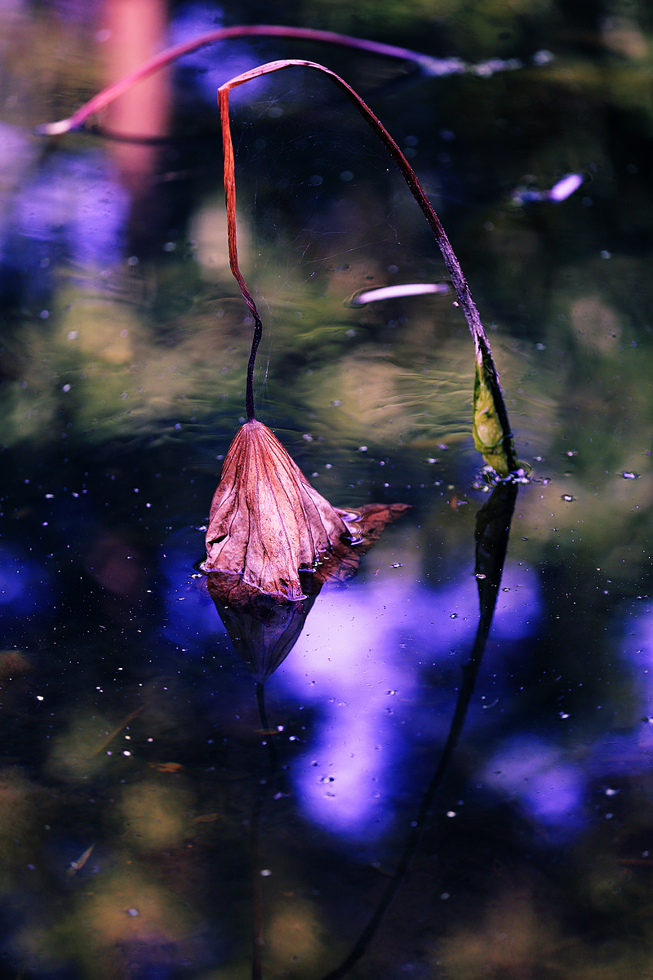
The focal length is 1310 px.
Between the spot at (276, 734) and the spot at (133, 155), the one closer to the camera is the spot at (276, 734).
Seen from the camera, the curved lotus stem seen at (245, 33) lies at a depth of 118.5 cm.
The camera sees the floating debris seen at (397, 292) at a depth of 92.8 cm.
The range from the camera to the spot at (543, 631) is 65.4 cm.
